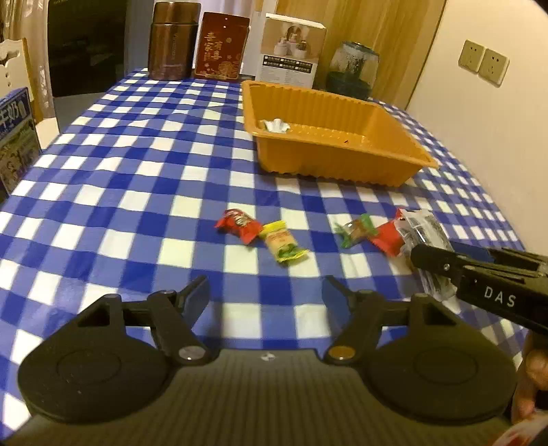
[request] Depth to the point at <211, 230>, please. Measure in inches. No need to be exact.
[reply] The point at <211, 230> lies at roughly 9 inches from the camera.
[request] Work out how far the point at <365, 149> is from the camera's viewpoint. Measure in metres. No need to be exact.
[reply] Seen from the camera, the point at <365, 149> lies at a depth of 0.28 metres.
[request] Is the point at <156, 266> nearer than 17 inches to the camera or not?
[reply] Yes.
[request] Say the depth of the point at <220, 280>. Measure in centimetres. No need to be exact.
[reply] Seen from the camera, the point at <220, 280> lies at a depth of 20 centimetres.
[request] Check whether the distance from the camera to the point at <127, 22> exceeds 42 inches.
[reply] No.
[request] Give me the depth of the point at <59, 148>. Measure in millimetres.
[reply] The point at <59, 148> has a depth from the camera of 266 millimetres.
